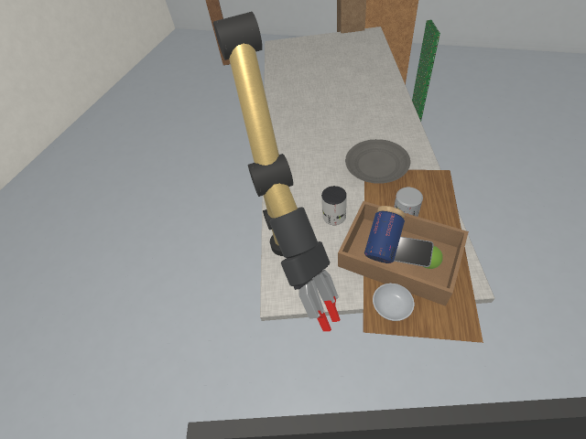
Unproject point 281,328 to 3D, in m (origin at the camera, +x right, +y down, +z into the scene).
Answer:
(-0.055, 0.529, 1.726)

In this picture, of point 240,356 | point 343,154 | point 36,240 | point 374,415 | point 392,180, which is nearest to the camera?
point 374,415

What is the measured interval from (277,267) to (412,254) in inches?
14.97

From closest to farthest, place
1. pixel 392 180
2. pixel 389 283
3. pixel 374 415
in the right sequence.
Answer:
pixel 374 415 → pixel 389 283 → pixel 392 180

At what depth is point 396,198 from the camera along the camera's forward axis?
1030 mm

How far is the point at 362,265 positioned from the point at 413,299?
15.5 centimetres

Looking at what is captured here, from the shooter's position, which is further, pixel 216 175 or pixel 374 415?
pixel 216 175

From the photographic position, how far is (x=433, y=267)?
3.163ft

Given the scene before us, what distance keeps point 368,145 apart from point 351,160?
10.0cm

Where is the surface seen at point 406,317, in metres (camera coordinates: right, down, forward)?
(0.282, 0.246, 0.893)

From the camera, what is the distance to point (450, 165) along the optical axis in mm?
2259

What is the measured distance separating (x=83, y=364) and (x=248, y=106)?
5.661 ft

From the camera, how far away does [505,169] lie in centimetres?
219.2

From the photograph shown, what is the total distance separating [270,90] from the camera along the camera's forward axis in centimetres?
162.8

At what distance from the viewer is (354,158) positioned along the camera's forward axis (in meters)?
1.284

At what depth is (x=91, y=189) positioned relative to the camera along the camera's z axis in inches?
97.37

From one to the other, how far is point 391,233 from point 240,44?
58.1 centimetres

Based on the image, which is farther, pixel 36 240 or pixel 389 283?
pixel 36 240

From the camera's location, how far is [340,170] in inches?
50.01

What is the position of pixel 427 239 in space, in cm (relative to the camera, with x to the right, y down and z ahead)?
(39.6, 5.8, 105.6)

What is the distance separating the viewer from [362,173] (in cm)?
124.1

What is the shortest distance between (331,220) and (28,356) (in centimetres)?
172.1
